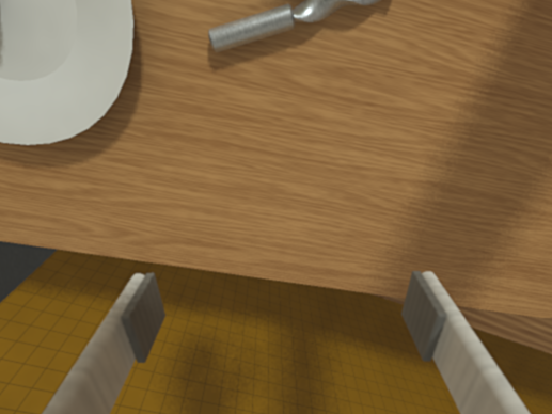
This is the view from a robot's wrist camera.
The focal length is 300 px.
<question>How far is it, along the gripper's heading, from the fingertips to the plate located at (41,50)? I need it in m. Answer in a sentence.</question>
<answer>In the pointing direction, the distance still to close between the jaws and the plate located at (41,50) is 0.109 meters.</answer>
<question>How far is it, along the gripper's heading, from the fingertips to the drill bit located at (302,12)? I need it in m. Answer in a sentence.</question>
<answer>In the pointing direction, the distance still to close between the jaws and the drill bit located at (302,12) is 0.108 meters.</answer>
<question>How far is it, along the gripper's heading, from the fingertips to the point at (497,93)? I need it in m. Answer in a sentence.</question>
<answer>In the pointing direction, the distance still to close between the jaws and the point at (497,93) is 0.120 meters.</answer>
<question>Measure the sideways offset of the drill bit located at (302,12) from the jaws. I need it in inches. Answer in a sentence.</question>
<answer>With respect to the gripper tips, the lateral displacement of the drill bit located at (302,12) is 0.4 inches to the right.</answer>
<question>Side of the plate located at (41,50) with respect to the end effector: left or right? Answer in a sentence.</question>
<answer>Relative to the end effector, the plate located at (41,50) falls on the left.</answer>
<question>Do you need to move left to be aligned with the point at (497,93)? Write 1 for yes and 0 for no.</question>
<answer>0</answer>
